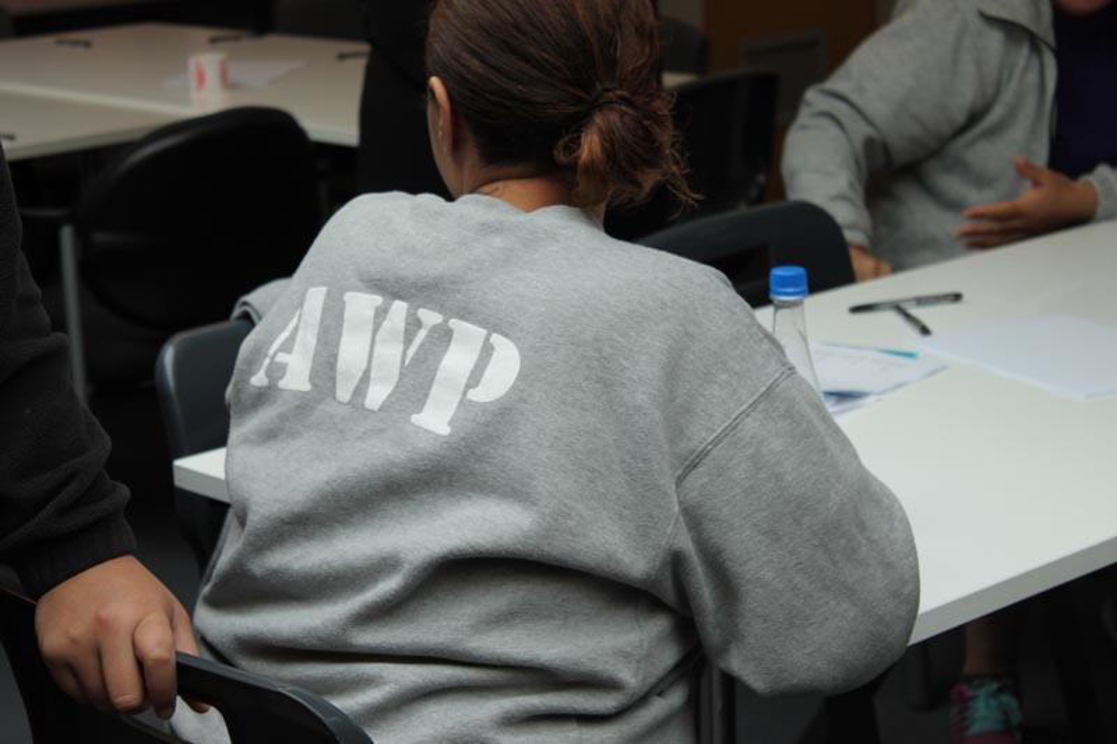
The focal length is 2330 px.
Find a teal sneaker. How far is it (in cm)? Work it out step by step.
Pixel: (986, 711)
Edge pixels: (951, 695), (1019, 726)
Span in pixels = sqrt((1019 - 951)**2 + (726 - 695)**2) = 75 px
Real span ~ 10.0 cm
Distance = focal length * real span / span in pixels = 2330 * 10.0 / 75 = 310.7 cm
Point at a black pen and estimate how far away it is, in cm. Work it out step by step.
Pixel: (909, 302)
Edge pixels: (849, 309), (961, 296)
Span in pixels = sqrt((961 - 849)**2 + (309 - 296)**2) = 113 px
Real span ~ 14.3 cm
Distance = focal length * real span / span in pixels = 2330 * 14.3 / 113 = 294.9 cm
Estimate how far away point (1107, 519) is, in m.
2.34
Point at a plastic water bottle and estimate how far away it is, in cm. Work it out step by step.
Pixel: (792, 318)
Edge pixels: (781, 267), (814, 391)
Span in pixels = sqrt((814 - 781)**2 + (391 - 267)**2) = 128 px
Real span ~ 13.6 cm
Distance = focal length * real span / span in pixels = 2330 * 13.6 / 128 = 247.6 cm
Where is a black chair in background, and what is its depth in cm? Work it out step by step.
Pixel: (180, 236)
Edge pixels: (71, 337), (298, 127)
Span in pixels = sqrt((298 - 71)**2 + (337 - 127)**2) = 309 px
Real span ~ 51.9 cm
Distance = focal length * real span / span in pixels = 2330 * 51.9 / 309 = 391.3 cm
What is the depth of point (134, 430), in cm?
458.9
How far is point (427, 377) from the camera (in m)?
2.08
